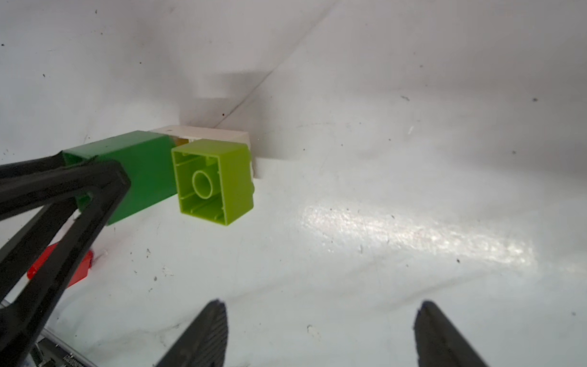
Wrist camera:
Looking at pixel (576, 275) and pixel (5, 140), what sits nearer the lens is pixel (576, 275).
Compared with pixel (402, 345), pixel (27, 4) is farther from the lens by 9.5 cm.
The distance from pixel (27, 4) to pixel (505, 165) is 36.1 cm.
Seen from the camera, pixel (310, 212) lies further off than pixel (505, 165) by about 6.1 cm.
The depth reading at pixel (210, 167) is 15.3 cm.
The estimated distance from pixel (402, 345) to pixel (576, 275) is 8.8 cm.
